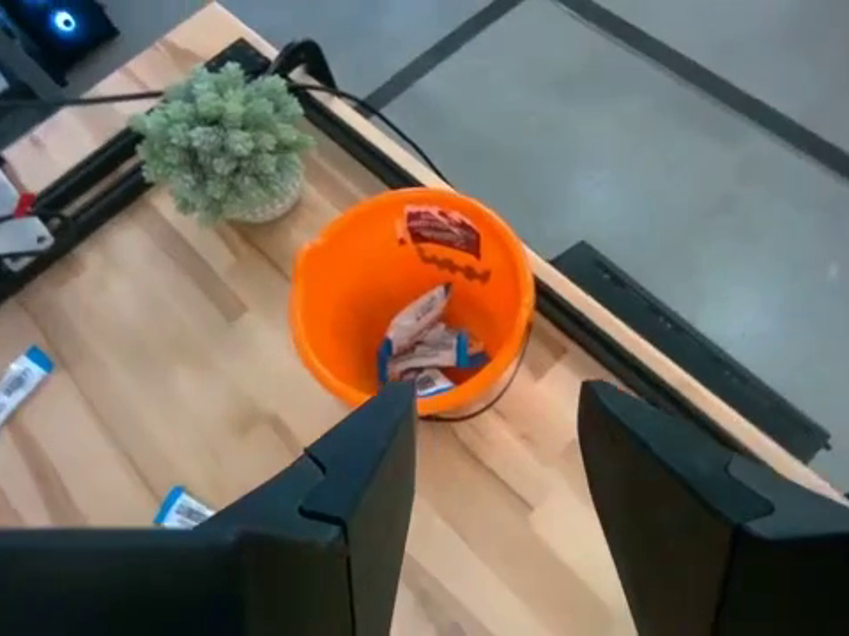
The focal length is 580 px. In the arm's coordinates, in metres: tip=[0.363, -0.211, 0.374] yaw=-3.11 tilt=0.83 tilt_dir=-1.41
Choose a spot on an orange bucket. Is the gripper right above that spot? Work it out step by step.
Orange bucket: at (374, 264)
Spot straight below the gripper: (540, 552)
Error right in the image ≈ -0.119 m
Error up in the image ≈ 0.212 m
Image right, in the arm's axes = (cos(yaw), sin(yaw)) = (cos(-3.11), sin(-3.11)) = (-1.000, -0.032)
Image up, in the arm's axes = (-sin(yaw), cos(yaw)) = (0.032, -1.000)
Move = error right * image right + error up * image up = -0.119 * (-1.000, -0.032) + 0.212 * (0.032, -1.000) = (0.126, -0.208) m
Target = tip + move = (0.363, -0.211) + (0.126, -0.208) = (0.489, -0.419) m
Length of the move = sqrt(0.126^2 + (-0.208)^2) = 0.243 m
Lined up (within 0.02 m)? 0.243 >= 0.02, so no
